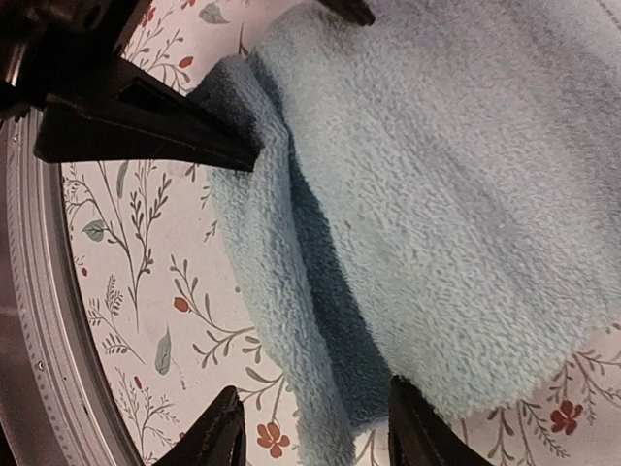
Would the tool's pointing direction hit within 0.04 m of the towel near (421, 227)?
no
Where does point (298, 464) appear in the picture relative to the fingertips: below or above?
below
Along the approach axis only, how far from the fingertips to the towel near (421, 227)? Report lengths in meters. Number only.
0.023
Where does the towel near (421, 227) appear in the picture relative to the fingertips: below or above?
above
